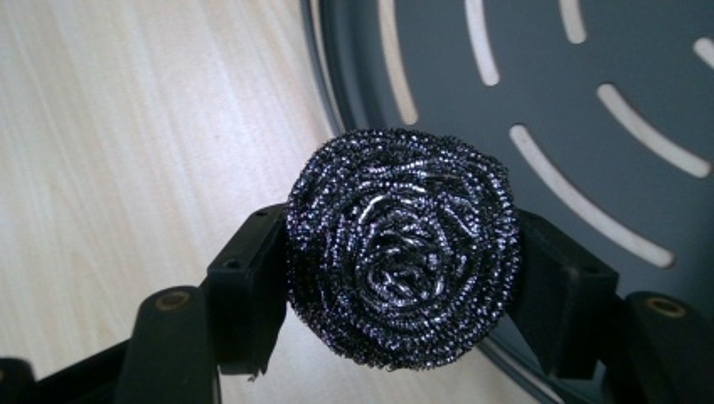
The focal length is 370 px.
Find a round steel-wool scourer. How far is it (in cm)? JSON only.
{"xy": [404, 249], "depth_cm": 6.5}
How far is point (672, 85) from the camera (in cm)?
15.5
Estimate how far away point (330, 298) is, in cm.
7.0
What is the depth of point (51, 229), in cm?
20.4
